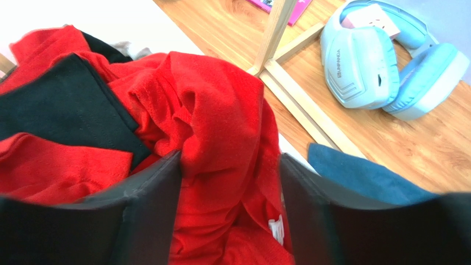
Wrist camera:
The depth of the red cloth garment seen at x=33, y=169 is 138 millimeters.
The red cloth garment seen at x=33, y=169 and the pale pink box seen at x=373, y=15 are 430 millimeters apart.
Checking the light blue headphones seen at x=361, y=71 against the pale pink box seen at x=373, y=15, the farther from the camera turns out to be the pale pink box.
